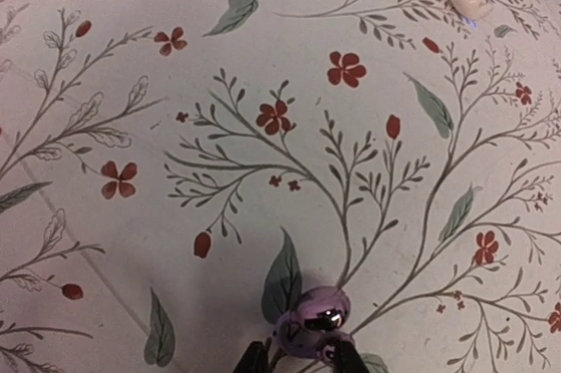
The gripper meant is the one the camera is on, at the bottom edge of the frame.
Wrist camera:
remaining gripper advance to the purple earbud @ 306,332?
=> Approximately 0.8 centimeters.
